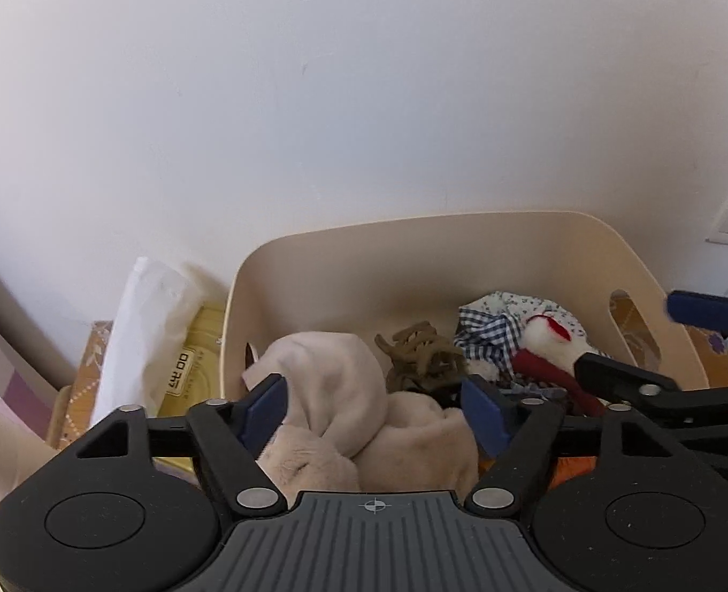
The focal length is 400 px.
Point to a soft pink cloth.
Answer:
(334,380)

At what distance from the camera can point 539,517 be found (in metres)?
0.055

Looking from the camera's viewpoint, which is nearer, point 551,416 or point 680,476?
point 680,476

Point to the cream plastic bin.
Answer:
(430, 235)

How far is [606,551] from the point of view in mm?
44

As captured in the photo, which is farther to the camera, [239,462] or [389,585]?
[239,462]

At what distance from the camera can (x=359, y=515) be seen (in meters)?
0.060

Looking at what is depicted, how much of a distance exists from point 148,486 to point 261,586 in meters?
0.032

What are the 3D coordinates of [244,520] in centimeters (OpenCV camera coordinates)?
(-2.1, 3.8, 5.8)

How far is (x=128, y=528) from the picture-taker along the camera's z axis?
0.164 ft

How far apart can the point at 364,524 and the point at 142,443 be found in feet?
0.174

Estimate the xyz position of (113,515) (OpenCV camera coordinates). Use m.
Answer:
(-0.045, 0.039, 0.052)

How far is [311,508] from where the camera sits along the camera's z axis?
62 mm

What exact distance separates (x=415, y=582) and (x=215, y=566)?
0.098 ft

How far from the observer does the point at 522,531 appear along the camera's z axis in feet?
0.177

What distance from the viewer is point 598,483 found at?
6.0 cm

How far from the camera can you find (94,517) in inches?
1.97

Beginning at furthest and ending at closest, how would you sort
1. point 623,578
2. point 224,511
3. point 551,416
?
point 551,416 → point 224,511 → point 623,578

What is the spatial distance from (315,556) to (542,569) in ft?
0.114
